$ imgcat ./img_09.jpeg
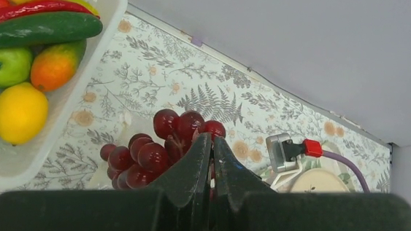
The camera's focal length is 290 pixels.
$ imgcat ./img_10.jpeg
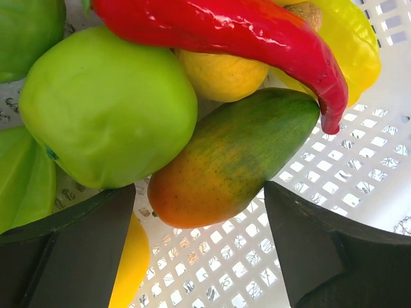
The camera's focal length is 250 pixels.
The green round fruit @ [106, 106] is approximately 6.6 centimeters in width.
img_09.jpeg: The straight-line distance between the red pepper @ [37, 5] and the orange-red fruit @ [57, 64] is 9.0 centimeters.
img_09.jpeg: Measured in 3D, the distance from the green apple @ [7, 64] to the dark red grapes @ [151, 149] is 33.2 centimeters.
